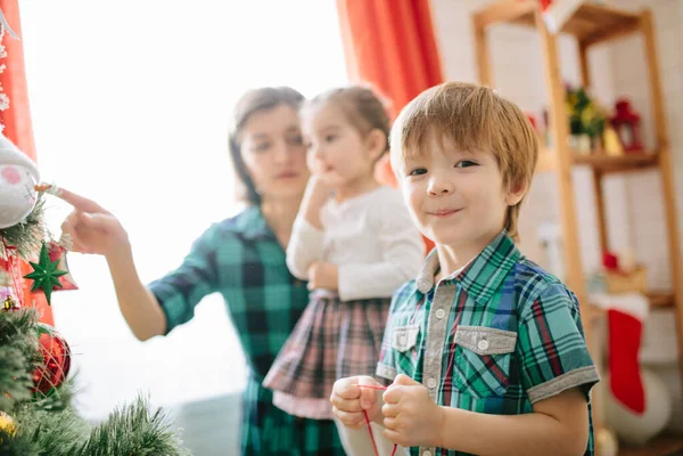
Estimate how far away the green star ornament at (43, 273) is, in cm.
81.0
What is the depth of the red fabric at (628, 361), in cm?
208.8
